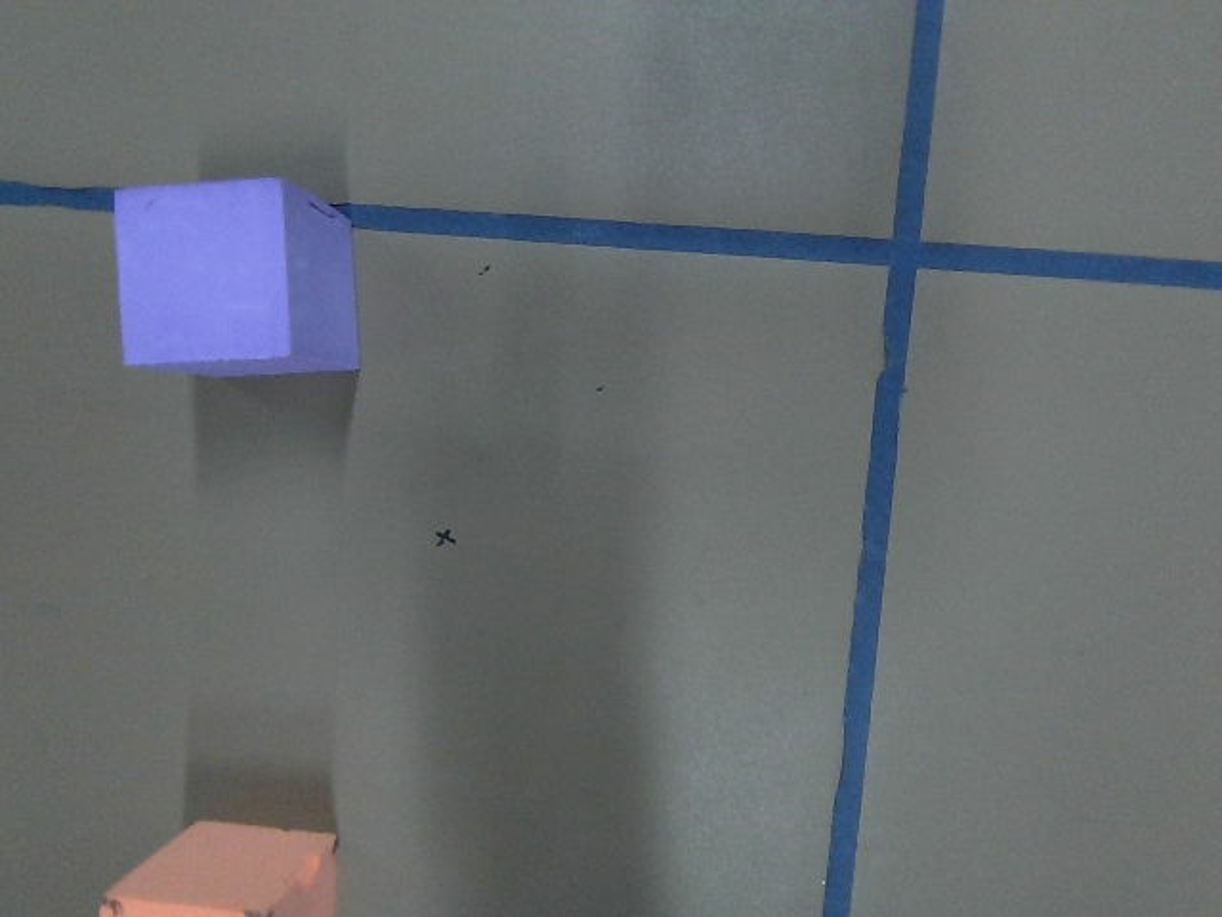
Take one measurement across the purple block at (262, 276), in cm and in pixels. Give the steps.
Physical size ≈ 8.2 cm
Edge pixels: (118, 285), (355, 271)
Size in pixels = sqrt((355 - 118)^2 + (285 - 271)^2) = 237 px
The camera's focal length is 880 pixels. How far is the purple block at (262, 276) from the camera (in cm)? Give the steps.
Depth = focal length * physical size / size in pixels = 880 * 8.2 / 237 = 30.4 cm
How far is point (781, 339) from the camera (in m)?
0.34
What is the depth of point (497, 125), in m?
0.34
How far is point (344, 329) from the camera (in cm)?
33.9
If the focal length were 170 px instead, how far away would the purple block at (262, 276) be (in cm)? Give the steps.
Depth = focal length * physical size / size in pixels = 170 * 8.2 / 237 = 5.9 cm
